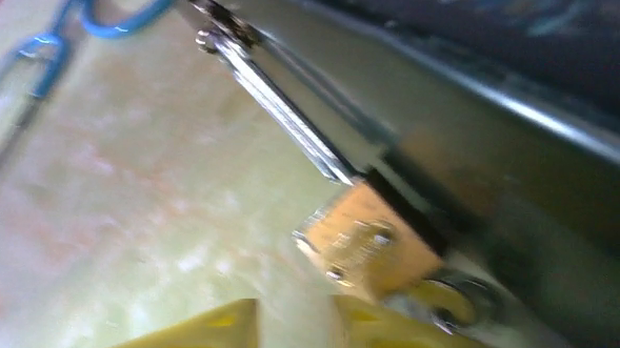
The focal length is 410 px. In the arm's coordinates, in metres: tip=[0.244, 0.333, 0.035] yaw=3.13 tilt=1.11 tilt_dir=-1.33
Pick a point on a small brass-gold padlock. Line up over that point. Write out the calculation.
Small brass-gold padlock: pixel (373, 245)
Spot straight below the gripper: (332, 335)
Error right in the image: about 0.021 m
Error up in the image: about 0.012 m
Image right, in the arm's axes = (cos(yaw), sin(yaw)) = (cos(3.13), sin(3.13)) = (-1.000, 0.012)
Image up, in the arm's axes = (-sin(yaw), cos(yaw)) = (-0.012, -1.000)
Move = error right * image right + error up * image up = 0.021 * (-1.000, 0.012) + 0.012 * (-0.012, -1.000) = (-0.021, -0.012) m
Goal = tip + move = (0.244, 0.333) + (-0.021, -0.012) = (0.223, 0.321) m
Distance to move = sqrt((-0.021)^2 + (-0.012)^2) = 0.024 m
Lined up already (within 0.02 m)? 0.024 >= 0.02, so no
